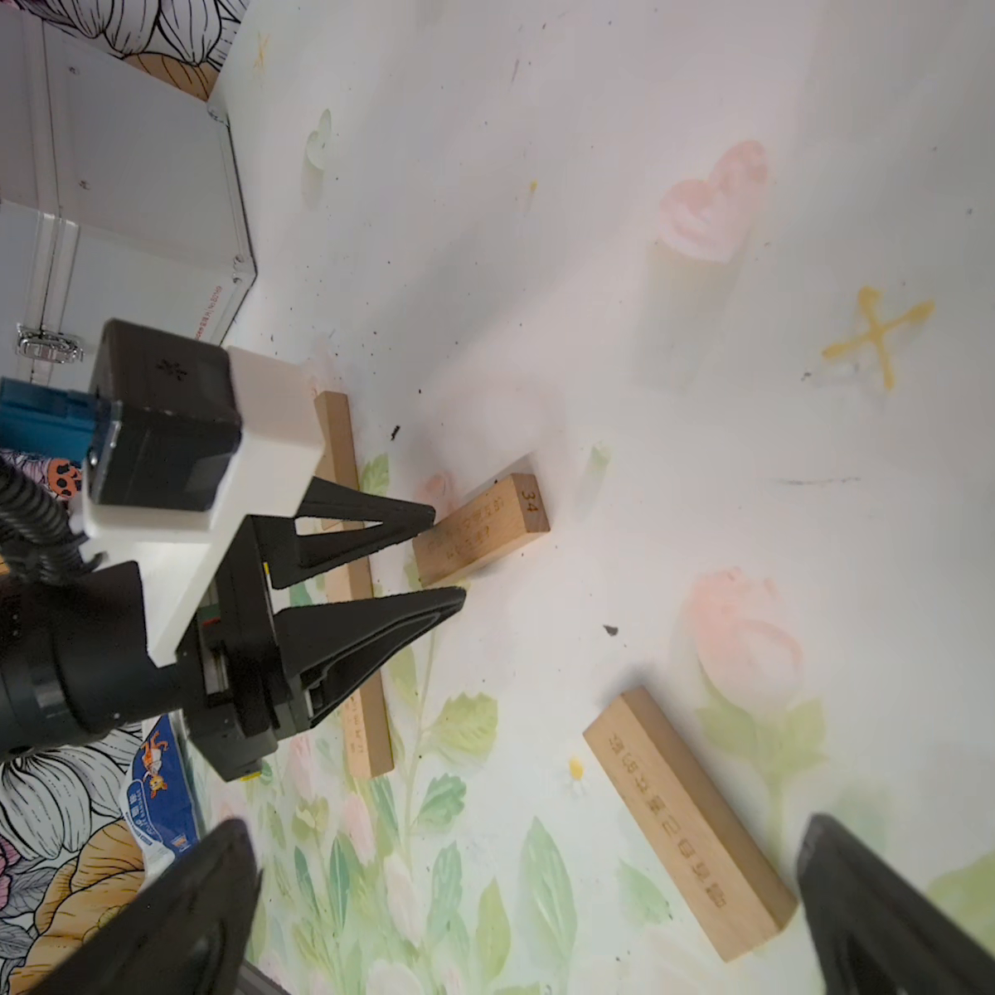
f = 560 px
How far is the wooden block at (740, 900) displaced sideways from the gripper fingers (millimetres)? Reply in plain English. To be in line with the wooden block at (740, 900), the fingertips should slide 64 millimetres right.
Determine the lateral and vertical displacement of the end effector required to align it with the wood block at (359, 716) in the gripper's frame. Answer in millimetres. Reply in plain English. The sideways and vertical offset from the gripper's axis to the wood block at (359, 716) is 95 millimetres left and 145 millimetres down.
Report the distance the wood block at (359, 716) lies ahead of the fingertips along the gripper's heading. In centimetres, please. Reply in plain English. The gripper's remaining advance to be level with the wood block at (359, 716) is 17.1 centimetres.
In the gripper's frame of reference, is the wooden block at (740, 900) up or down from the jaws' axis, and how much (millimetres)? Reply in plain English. The TCP, moving up or down in the gripper's own frame to center on the wooden block at (740, 900), needs to go 81 millimetres down.
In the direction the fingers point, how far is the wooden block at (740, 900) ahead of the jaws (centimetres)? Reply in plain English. The remaining forward travel before the fingers are even with the wooden block at (740, 900) is 3.9 centimetres.
